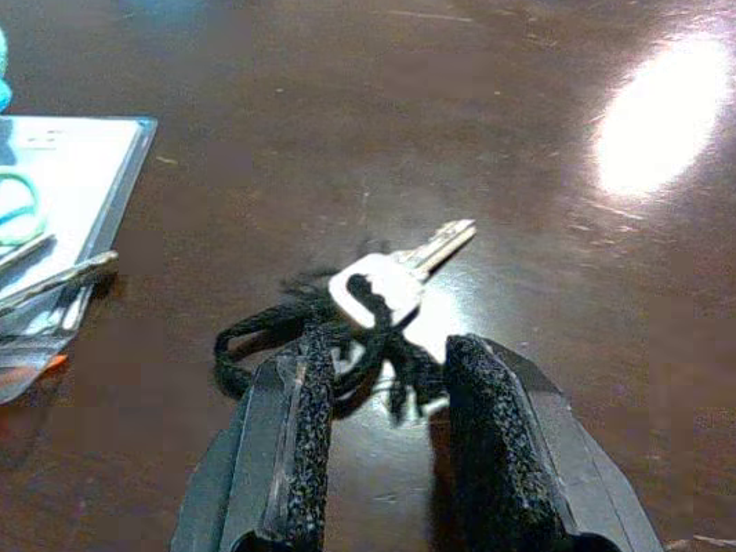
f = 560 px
Quick one: depth of the spot at pixel (358,75)? Report lengths in centimetres. 22.0
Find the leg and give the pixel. can't see any leg
The spot at pixel (635,520) and the key at (398,280): how much farther off is the second one? Report lengths in centimetres. 8.5
Estimate how far from the lens the spot at pixel (403,355) is. Report lengths in centimetres. 13.9
